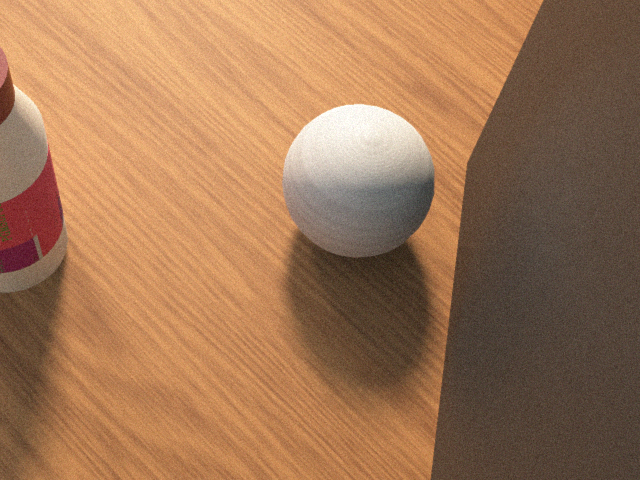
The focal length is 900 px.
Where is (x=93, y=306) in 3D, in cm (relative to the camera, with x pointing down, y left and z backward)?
(2.4, 8.2, -32.9)

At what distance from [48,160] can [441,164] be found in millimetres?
166

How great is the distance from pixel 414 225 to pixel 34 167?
132 millimetres

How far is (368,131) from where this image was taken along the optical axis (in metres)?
0.313

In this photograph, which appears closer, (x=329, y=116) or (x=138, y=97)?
(x=329, y=116)

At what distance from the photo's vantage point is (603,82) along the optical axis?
21.4 cm

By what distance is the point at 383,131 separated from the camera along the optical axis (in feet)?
1.033

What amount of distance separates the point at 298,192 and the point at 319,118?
2.9 centimetres

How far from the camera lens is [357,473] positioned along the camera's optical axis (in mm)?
311

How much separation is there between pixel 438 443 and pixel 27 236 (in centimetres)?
15.7

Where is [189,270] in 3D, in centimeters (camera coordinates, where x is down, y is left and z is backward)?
(1.2, 4.9, -34.1)

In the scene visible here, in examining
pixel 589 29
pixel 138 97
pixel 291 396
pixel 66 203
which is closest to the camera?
pixel 589 29

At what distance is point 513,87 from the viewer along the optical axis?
12.61 inches

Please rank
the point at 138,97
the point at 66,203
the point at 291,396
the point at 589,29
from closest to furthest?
the point at 589,29, the point at 291,396, the point at 66,203, the point at 138,97

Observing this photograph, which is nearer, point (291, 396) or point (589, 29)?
point (589, 29)

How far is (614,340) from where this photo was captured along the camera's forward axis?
0.170 metres

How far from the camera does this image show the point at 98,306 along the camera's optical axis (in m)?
0.329

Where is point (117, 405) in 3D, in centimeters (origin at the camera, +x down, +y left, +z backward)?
(5.7, 7.0, -31.2)

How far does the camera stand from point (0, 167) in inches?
10.59

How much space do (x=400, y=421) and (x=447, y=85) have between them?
6.28 inches

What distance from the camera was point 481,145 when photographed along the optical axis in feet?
1.176

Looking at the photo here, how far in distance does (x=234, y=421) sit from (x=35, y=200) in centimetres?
10.1
